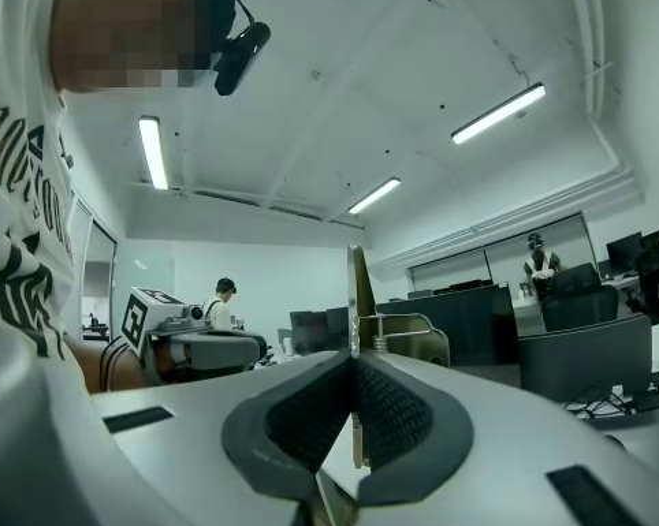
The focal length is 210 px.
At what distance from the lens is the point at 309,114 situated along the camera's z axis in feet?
7.438

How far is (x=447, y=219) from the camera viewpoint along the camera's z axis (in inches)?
139.53

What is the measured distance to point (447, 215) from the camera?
3533 millimetres

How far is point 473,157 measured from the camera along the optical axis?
2.881 metres

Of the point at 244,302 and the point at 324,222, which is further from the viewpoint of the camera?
the point at 324,222

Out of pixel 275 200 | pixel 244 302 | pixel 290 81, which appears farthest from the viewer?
pixel 275 200

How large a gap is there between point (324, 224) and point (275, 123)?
285.1 centimetres

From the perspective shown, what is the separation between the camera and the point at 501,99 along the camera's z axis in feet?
5.510

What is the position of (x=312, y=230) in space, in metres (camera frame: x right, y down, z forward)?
(-0.406, -0.764, 4.762)

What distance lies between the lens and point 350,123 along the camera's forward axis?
241.2 centimetres

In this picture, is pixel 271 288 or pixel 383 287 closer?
pixel 271 288

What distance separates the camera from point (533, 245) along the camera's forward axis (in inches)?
70.88

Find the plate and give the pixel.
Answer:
(357,293)

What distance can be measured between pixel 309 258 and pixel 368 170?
221.6 centimetres

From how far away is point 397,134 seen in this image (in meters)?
2.592

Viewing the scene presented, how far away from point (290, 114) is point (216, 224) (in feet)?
8.044

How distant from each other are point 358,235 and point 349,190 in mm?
1633

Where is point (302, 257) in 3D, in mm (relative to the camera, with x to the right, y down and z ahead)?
(-573, -114, 4408)
